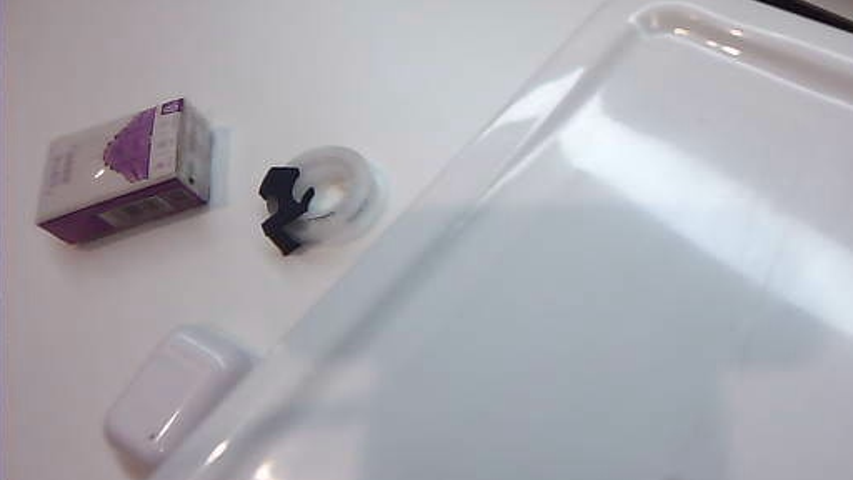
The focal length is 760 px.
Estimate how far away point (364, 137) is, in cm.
37.7
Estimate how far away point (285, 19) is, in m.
0.445
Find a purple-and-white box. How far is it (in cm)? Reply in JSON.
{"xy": [135, 170], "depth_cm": 36.6}
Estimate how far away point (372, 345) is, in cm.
31.2
